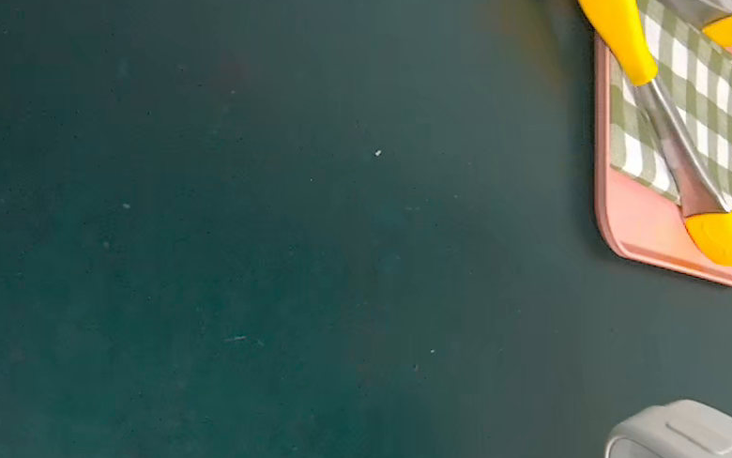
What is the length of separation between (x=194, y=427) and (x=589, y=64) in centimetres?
34.9

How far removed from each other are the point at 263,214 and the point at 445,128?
0.397 ft

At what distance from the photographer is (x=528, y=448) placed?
34.8cm

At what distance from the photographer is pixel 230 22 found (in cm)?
25.9

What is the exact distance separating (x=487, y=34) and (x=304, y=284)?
0.186 metres

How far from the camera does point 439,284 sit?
31.6cm

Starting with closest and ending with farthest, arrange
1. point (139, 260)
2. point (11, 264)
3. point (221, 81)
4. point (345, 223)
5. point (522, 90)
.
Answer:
point (11, 264) → point (139, 260) → point (221, 81) → point (345, 223) → point (522, 90)

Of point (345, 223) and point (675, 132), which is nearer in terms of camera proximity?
point (345, 223)

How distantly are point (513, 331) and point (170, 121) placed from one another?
21.1 centimetres

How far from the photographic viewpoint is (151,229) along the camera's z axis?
0.737 ft

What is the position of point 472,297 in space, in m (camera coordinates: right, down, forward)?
(0.057, 0.036, 0.331)

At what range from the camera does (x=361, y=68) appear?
0.988 feet

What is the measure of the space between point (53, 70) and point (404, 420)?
188mm

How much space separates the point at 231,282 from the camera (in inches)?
9.49

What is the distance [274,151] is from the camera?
0.263 m

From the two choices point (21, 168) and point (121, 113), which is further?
point (121, 113)

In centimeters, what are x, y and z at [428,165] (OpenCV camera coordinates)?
(3.2, -2.7, 32.2)

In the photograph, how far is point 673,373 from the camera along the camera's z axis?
48.7cm

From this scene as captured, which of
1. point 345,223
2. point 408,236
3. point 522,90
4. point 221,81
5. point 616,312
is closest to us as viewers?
point 221,81

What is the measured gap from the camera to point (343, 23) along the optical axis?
298mm

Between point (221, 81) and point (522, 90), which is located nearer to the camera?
point (221, 81)

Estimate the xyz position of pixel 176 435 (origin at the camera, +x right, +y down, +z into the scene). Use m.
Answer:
(-0.067, 0.069, 0.218)

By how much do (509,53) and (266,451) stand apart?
255 mm
